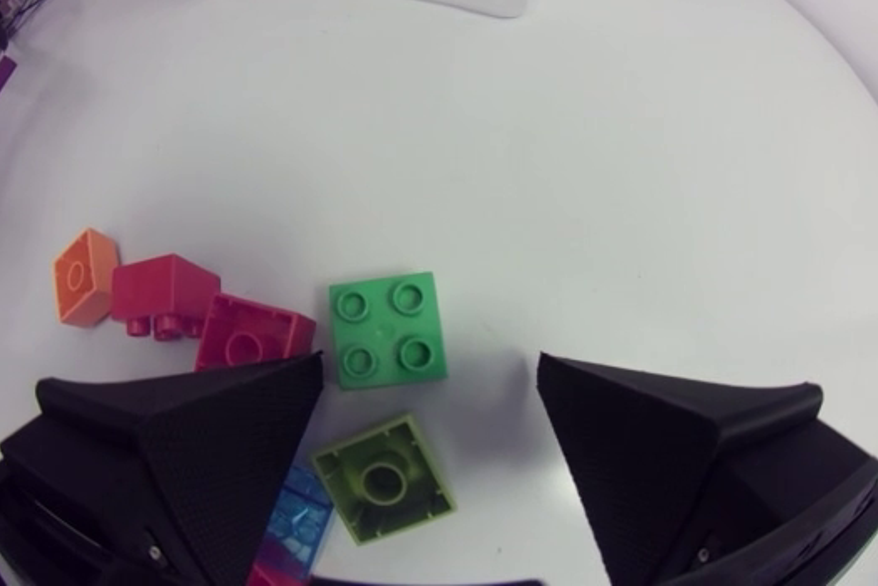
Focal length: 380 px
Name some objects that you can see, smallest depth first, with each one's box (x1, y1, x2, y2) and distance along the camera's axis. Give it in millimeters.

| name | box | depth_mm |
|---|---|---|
| green toy brick | [311, 415, 455, 544] | 95 |
| blue translucent toy brick | [266, 467, 333, 579] | 96 |
| red toy brick | [110, 254, 221, 342] | 97 |
| red toy brick | [196, 293, 316, 370] | 105 |
| green toy brick | [329, 273, 447, 390] | 106 |

